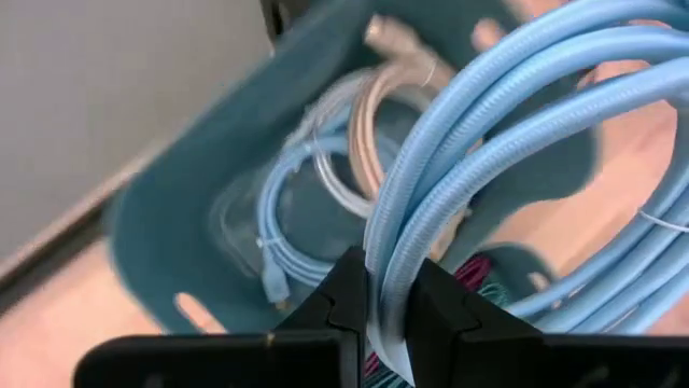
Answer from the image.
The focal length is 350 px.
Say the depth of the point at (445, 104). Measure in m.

Somewhere near 0.074 m.

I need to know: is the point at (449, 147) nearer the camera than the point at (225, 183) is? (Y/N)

Y

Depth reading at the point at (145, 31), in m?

About 0.290 m.

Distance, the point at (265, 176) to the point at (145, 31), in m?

My estimate is 0.157 m.

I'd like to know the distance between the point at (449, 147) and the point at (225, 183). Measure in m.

Somewhere around 0.242 m.

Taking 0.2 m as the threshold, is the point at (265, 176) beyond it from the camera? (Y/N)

Y

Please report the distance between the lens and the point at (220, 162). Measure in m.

0.254 m.

